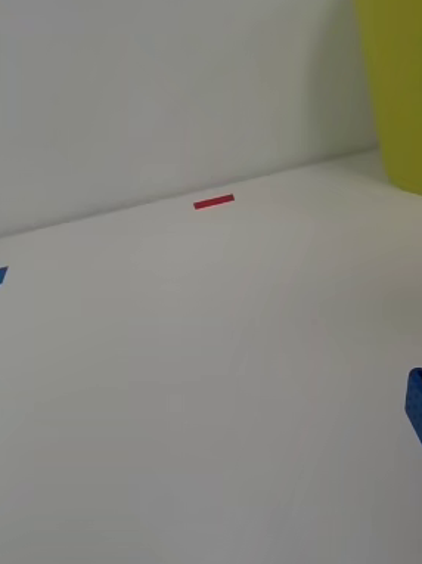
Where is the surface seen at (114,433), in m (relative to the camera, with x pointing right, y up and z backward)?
(-0.061, -0.094, -0.373)

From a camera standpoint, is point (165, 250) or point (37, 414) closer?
point (37, 414)

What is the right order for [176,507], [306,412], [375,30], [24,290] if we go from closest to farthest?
[176,507]
[306,412]
[375,30]
[24,290]

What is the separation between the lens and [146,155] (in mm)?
665

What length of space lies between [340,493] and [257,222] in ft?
1.106

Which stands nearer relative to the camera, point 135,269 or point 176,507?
point 176,507

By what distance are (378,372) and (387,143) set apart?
29.2 centimetres

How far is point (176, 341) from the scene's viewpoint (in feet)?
1.468

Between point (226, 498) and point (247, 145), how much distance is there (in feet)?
1.486

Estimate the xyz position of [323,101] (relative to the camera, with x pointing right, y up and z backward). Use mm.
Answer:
(130, 208, -653)

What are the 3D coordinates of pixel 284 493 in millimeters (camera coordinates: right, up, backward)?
(37, -107, -306)

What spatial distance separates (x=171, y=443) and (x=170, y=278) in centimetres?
20.4

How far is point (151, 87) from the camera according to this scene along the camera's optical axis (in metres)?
0.621

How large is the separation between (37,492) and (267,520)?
13.6 centimetres

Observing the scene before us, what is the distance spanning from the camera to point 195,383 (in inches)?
15.80

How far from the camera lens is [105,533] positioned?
307 mm

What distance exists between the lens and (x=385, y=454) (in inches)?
12.45

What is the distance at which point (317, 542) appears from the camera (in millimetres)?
279

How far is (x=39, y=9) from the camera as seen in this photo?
564 mm

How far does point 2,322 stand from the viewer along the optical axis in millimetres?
528

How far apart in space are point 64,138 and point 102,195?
0.083 m

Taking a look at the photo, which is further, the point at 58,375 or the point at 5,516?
the point at 58,375

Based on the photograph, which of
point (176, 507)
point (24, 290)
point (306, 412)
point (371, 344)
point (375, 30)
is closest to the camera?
point (176, 507)
